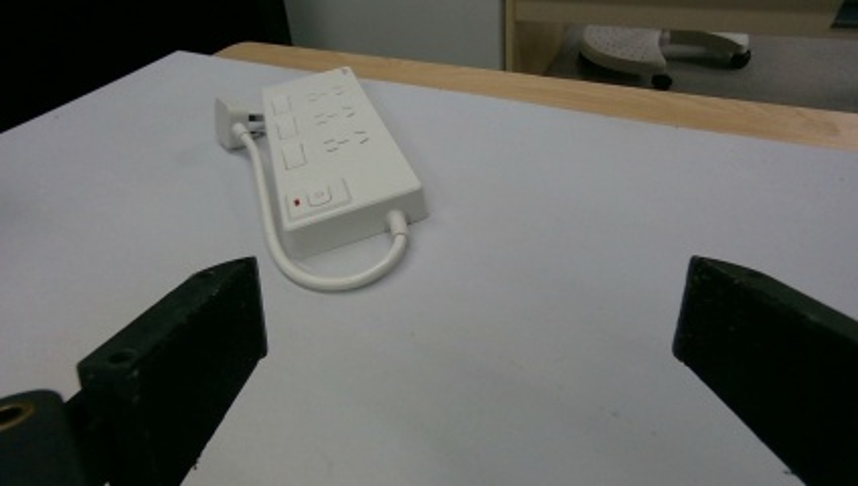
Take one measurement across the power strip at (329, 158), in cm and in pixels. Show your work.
Physical span: about 8.4 cm
Edge pixels: (273, 175), (393, 141)
Span in the image = sqrt((393 - 273)^2 + (175 - 141)^2) = 125 px
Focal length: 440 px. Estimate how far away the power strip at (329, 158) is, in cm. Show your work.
Distance = focal length * physical span / span in the image = 440 * 8.4 / 125 = 29.6 cm
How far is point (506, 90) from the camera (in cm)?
44.1
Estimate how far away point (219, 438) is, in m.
0.19
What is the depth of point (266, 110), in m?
0.37
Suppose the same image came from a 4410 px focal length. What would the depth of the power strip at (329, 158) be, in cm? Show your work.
Distance = focal length * physical span / span in the image = 4410 * 8.4 / 125 = 296.4 cm
